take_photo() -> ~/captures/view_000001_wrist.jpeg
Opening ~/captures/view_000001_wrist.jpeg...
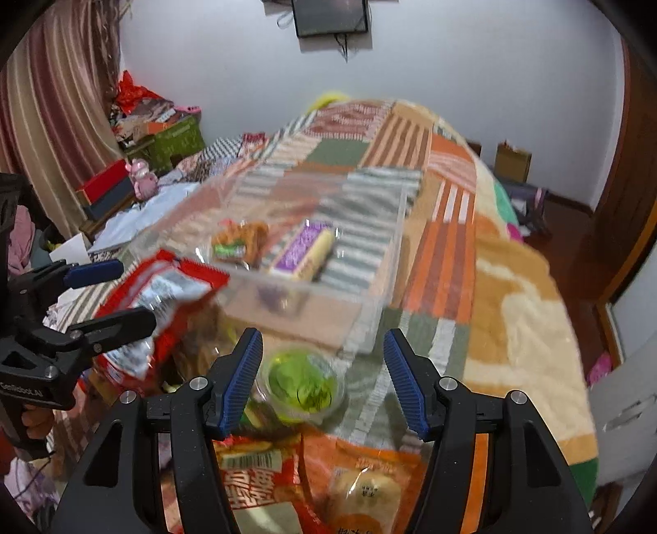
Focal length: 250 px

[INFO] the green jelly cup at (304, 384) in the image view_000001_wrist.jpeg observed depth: 0.14m
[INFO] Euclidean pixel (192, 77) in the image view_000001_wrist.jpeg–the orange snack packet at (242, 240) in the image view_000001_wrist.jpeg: 1.85m
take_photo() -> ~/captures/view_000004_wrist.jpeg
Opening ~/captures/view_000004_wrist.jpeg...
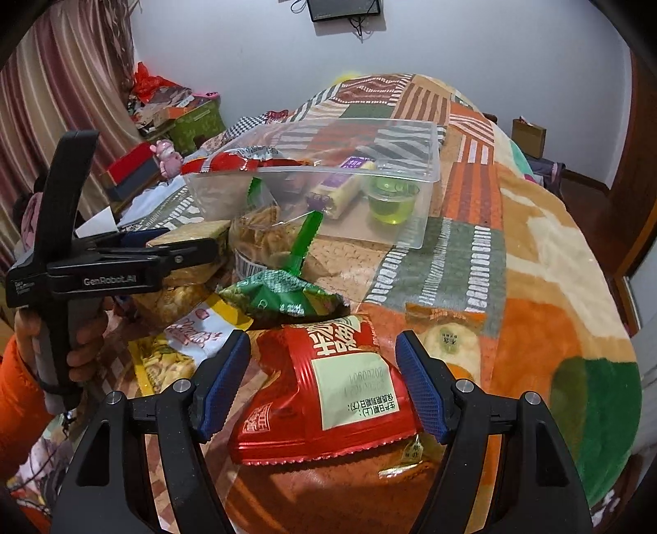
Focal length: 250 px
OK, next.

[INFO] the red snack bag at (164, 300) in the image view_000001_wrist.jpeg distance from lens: 0.14m
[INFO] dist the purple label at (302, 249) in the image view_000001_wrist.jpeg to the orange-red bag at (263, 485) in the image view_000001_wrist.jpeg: 0.21m
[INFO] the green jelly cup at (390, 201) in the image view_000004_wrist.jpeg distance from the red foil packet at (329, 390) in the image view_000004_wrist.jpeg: 0.15m
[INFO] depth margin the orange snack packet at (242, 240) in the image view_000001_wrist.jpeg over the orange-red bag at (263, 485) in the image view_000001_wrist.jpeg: 0.18m
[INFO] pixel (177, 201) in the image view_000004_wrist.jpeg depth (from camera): 0.37m
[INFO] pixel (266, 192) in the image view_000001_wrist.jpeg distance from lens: 0.42m
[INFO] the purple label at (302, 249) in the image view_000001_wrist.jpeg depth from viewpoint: 0.25m
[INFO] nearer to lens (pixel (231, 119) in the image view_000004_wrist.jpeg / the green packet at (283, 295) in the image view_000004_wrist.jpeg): the green packet at (283, 295) in the image view_000004_wrist.jpeg
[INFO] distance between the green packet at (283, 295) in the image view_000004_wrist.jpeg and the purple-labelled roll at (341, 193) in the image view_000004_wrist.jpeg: 0.10m
